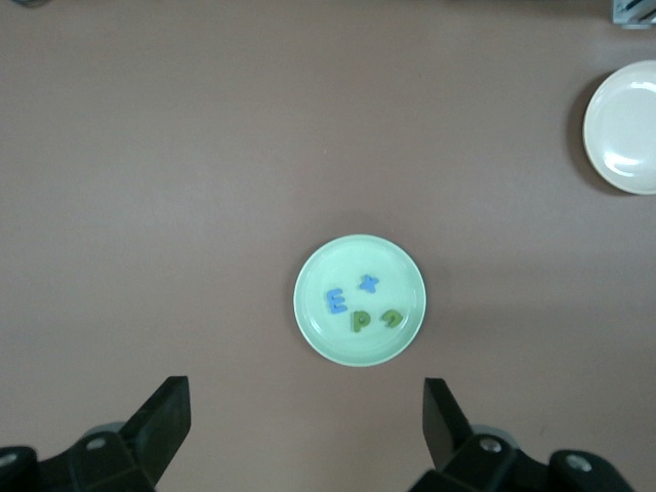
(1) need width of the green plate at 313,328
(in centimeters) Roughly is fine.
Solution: 20 cm
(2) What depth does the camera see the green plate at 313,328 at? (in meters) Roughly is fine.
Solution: 0.62 m
